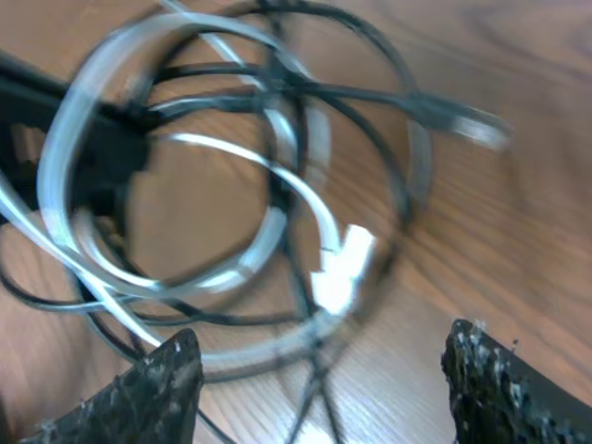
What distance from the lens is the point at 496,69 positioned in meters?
0.330

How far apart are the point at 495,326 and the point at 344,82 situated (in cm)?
27.0

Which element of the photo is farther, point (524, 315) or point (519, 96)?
point (519, 96)

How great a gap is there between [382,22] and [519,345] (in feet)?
1.093

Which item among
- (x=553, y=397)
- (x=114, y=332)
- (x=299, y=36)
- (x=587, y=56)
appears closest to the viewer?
(x=553, y=397)

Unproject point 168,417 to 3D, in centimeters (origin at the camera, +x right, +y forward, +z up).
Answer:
(-2.5, 8.0, -3.9)

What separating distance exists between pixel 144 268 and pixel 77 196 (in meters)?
0.314

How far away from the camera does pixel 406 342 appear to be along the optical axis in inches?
11.34

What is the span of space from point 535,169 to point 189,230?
33.0cm

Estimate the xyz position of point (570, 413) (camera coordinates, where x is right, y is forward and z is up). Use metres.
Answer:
(0.041, 0.058, -0.029)

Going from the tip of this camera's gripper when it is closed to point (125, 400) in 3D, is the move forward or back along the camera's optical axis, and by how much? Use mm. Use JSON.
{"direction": "back", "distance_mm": 31}

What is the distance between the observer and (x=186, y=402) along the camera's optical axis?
0.086 meters

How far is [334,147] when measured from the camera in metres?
0.381

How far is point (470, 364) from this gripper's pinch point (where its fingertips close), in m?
0.036

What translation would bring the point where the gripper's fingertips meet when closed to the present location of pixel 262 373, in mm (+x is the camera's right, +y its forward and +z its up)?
(-32, 240, -91)

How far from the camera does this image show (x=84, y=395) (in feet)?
1.391

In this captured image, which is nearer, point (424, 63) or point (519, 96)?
point (519, 96)

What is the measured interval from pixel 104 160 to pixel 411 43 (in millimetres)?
333

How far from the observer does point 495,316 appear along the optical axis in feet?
0.873

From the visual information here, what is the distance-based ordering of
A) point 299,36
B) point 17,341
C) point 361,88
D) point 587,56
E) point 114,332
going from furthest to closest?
point 17,341 → point 299,36 → point 114,332 → point 361,88 → point 587,56

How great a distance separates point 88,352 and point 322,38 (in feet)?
1.413

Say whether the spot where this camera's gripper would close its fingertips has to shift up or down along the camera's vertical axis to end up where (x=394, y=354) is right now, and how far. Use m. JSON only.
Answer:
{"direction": "down", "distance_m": 0.062}

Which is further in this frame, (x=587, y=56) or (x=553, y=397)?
(x=587, y=56)

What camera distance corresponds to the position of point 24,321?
0.519 metres

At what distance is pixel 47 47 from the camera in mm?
809

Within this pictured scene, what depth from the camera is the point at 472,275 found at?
28.2cm

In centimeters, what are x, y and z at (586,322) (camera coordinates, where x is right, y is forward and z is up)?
(18.2, 24.0, -6.3)
